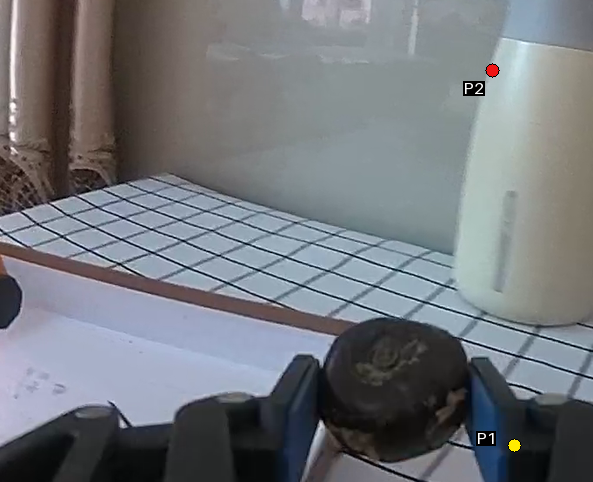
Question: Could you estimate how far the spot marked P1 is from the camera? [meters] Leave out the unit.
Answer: 0.096

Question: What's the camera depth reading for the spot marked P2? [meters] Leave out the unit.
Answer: 0.480

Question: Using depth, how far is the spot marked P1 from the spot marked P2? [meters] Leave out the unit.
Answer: 0.435

